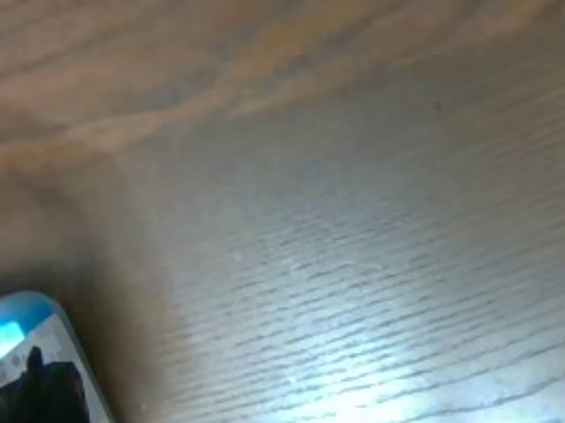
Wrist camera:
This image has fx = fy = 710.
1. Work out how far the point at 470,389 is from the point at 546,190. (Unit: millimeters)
About 102 mm
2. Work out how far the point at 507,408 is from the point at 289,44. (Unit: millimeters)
About 196 mm
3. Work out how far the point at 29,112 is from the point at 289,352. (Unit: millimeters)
About 161 mm
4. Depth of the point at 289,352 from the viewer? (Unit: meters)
About 0.347 m
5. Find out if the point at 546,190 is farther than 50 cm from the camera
Nope
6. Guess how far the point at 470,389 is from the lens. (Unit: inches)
About 12.9 in
